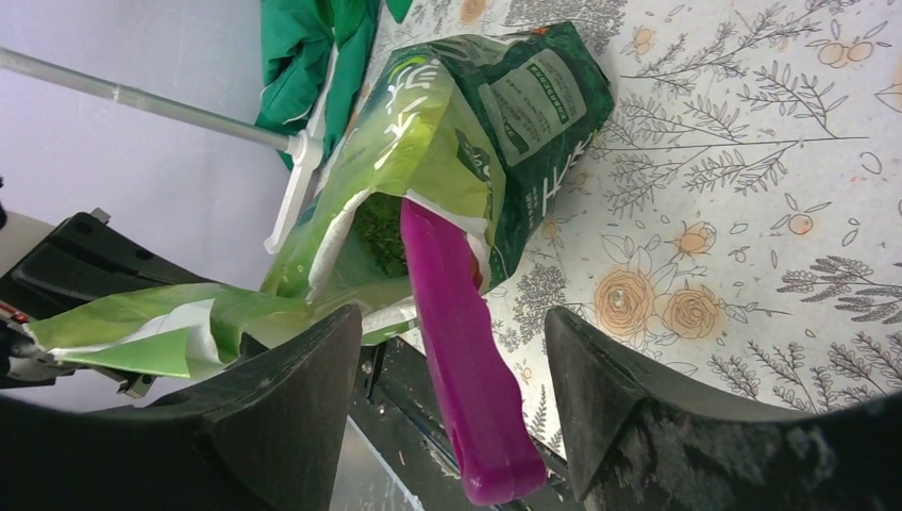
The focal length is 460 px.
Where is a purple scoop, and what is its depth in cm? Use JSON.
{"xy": [443, 266], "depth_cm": 16.6}
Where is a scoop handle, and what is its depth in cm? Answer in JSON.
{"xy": [468, 405], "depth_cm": 13.2}
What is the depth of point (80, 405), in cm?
69.2
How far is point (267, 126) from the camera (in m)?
0.68
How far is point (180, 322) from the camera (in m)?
0.17
